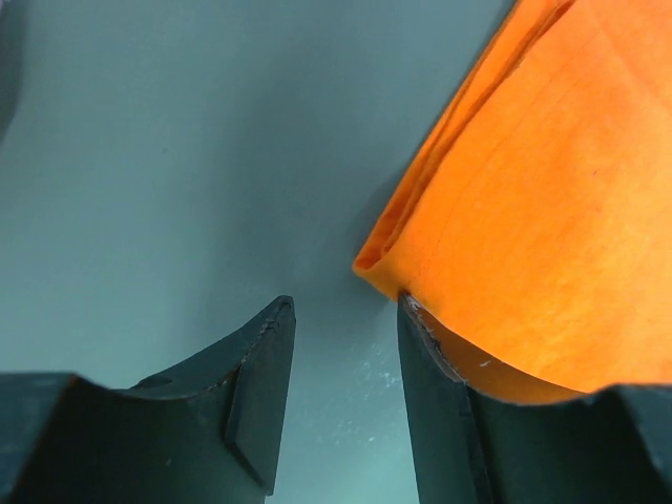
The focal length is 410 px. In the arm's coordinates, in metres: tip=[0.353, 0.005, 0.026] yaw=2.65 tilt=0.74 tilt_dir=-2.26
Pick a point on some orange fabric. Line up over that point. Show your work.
Orange fabric: pixel (523, 226)
Where the gripper would land: (340, 299)
Offset right in the image ≈ 0.069 m
Offset up in the image ≈ 0.028 m
Image right, in the arm's axes = (cos(yaw), sin(yaw)) = (cos(2.65), sin(2.65)) = (-0.882, 0.472)
Image up, in the arm's axes = (-sin(yaw), cos(yaw)) = (-0.472, -0.882)
Move = offset right * image right + offset up * image up = 0.069 * (-0.882, 0.472) + 0.028 * (-0.472, -0.882) = (-0.074, 0.008) m
New position = tip + move = (0.353, 0.005) + (-0.074, 0.008) = (0.279, 0.013) m
Length of the move = sqrt((-0.074)^2 + 0.008^2) = 0.074 m
Lined up before the move (within 0.02 m)? 0.074 >= 0.02, so no
